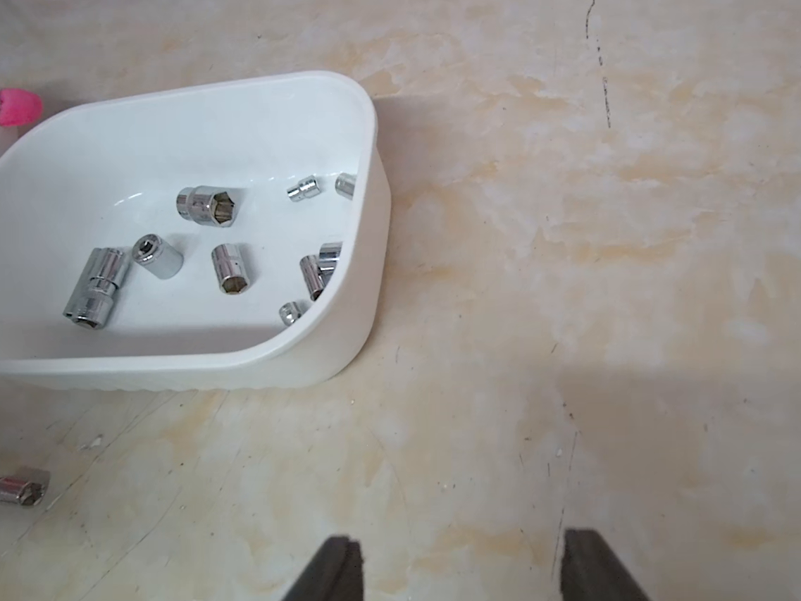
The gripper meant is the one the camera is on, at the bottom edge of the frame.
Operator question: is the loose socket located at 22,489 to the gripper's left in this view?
Yes.
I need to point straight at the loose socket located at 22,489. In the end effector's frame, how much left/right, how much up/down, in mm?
left by 229, then down by 106
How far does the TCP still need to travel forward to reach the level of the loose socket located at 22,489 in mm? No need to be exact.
117
